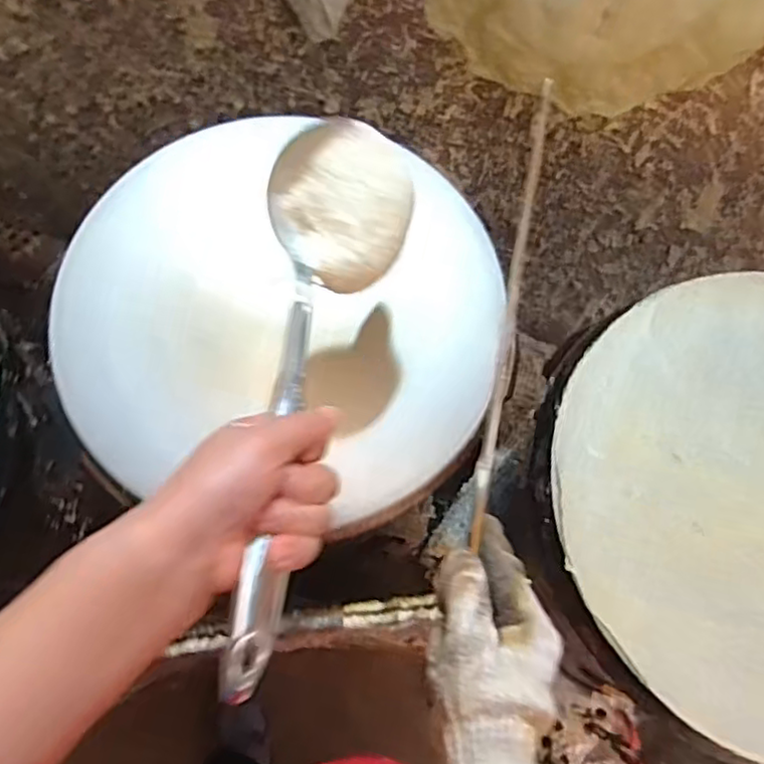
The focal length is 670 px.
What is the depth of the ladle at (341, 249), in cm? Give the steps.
Edge pixels: (311, 126), (252, 694)
Real span ≈ 32.5 cm
Span in pixels = sqrt((311 - 252)^2 + (694 - 126)^2) = 571 px
Distance from the camera = focal length * real span / span in pixels = 670 * 32.5 / 571 = 38.1 cm
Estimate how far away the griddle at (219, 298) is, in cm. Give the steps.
Edge pixels: (49, 321), (502, 321)
Real span ≈ 38.6 cm
Span in pixels = 502 - 49 = 453 px
Distance from the camera = focal length * real span / span in pixels = 670 * 38.6 / 453 = 57.1 cm
